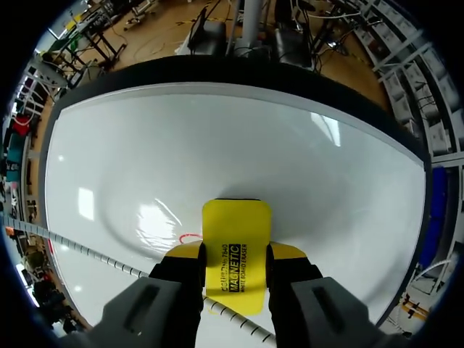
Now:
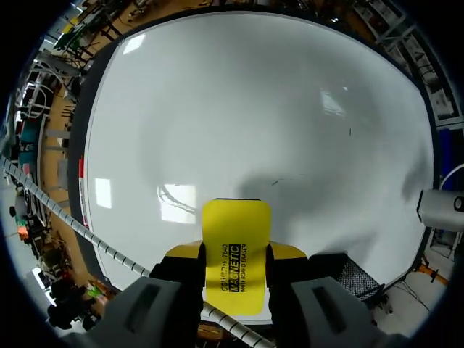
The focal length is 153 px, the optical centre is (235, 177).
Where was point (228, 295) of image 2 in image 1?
moved
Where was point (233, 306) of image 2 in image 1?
moved
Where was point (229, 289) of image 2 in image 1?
moved
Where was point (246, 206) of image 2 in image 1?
moved
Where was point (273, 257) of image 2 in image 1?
on the gripper
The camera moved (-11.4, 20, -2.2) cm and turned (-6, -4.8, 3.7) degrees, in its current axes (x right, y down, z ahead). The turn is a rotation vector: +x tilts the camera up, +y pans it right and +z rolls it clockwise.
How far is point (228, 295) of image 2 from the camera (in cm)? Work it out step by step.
In image 1: it moved, so can't triangulate
Estimated depth ~ 8.8 cm
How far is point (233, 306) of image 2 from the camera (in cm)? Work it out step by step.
In image 1: it moved, so can't triangulate
Estimated depth ~ 8.7 cm
